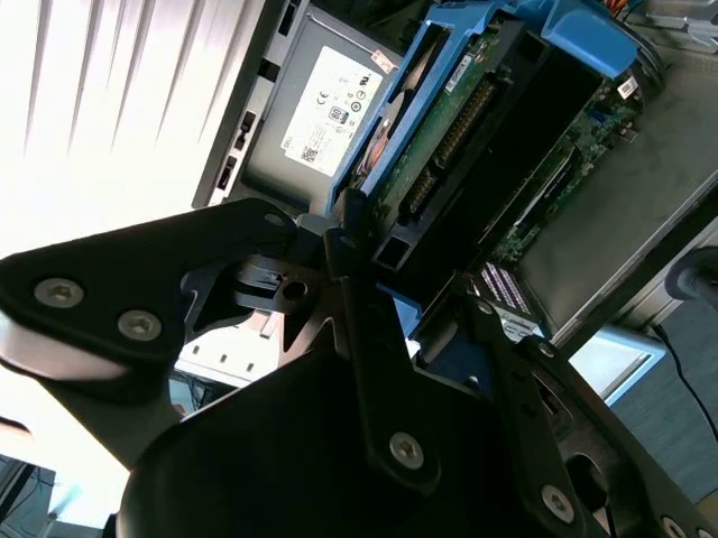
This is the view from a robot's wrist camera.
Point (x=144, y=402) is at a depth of seven centimetres.
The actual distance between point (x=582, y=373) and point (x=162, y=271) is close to sixty-nine centimetres.
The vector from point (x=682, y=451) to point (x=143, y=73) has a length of two hundred eighty-three centimetres.
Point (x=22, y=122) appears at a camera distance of forty-five centimetres.
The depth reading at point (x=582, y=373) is sixty-four centimetres.
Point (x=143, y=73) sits forty-two centimetres from the camera.
